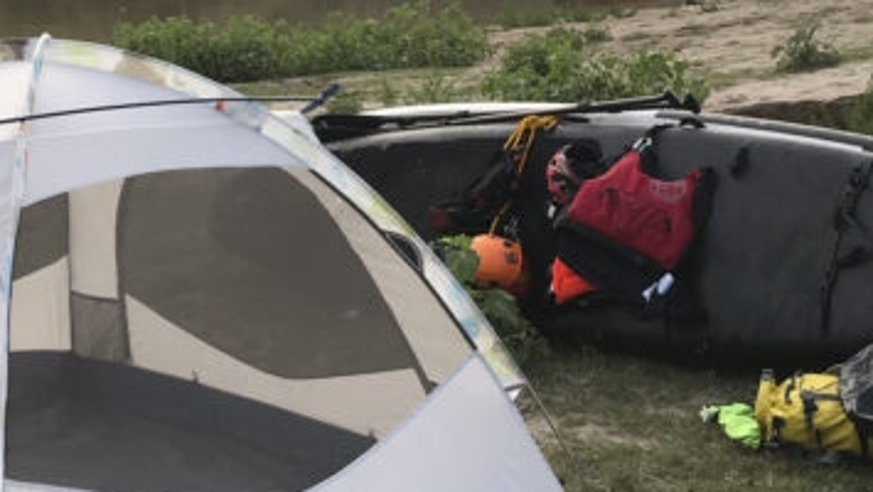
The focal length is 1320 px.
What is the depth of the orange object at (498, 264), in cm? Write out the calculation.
Opposite edges: (499, 235), (499, 290)
Real span: about 25.1 cm
Span in the image = 290 - 235 = 55 px
Distance = focal length * real span / span in the image = 1320 * 25.1 / 55 = 602.4 cm
